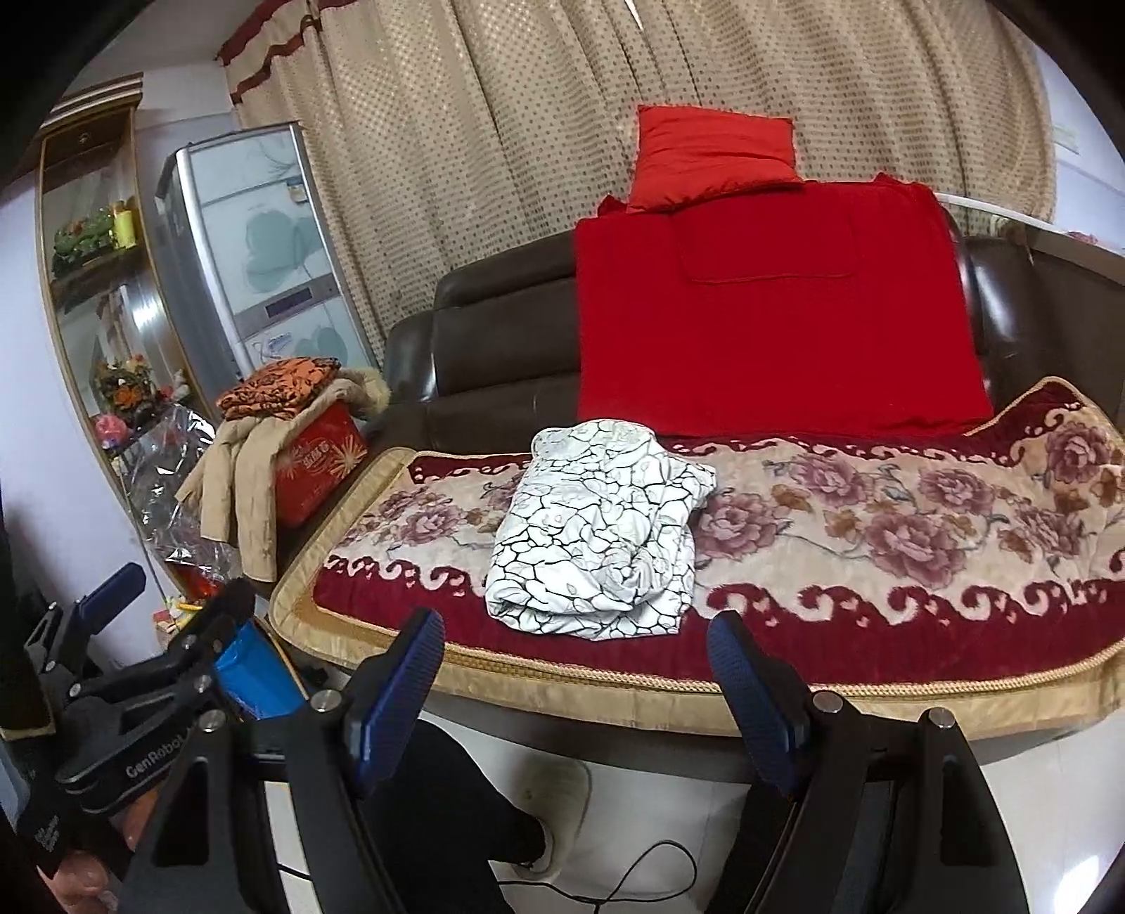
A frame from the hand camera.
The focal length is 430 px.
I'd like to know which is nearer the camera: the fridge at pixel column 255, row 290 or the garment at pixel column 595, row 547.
The garment.
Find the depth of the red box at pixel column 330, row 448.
Approximately 97.1 cm.
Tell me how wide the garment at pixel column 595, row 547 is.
Approximately 24.3 cm.
